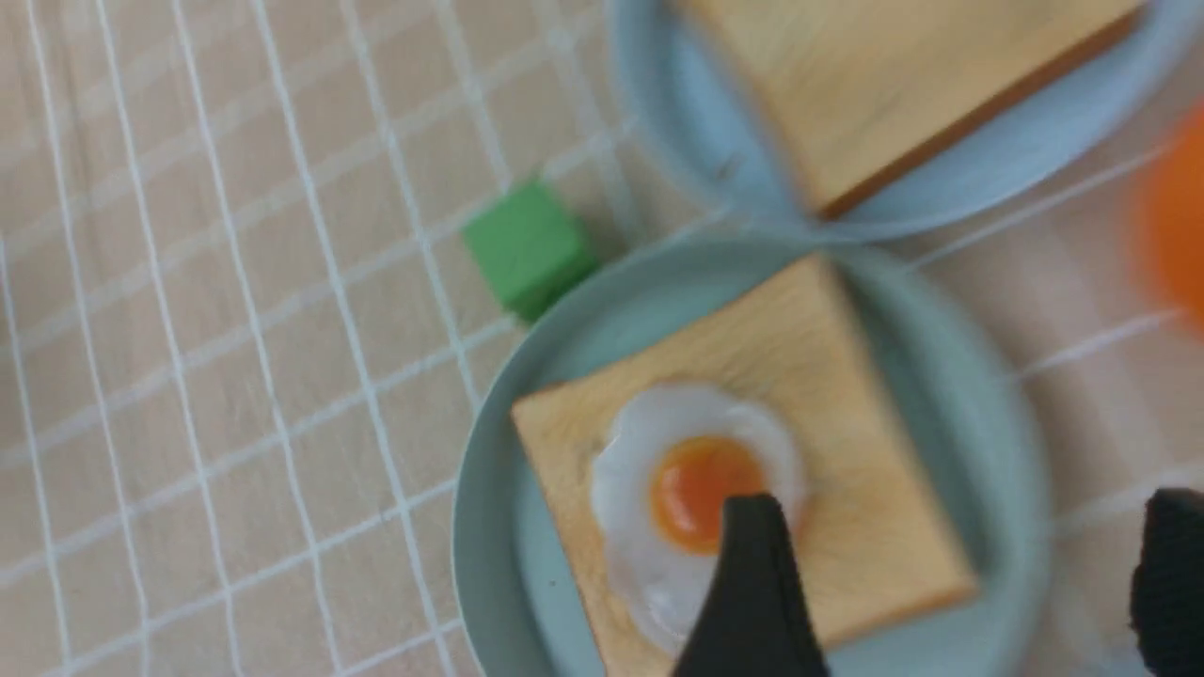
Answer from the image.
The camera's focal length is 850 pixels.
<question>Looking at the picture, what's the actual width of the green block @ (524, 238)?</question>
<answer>3.8 centimetres</answer>
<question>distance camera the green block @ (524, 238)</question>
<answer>29.8 centimetres</answer>
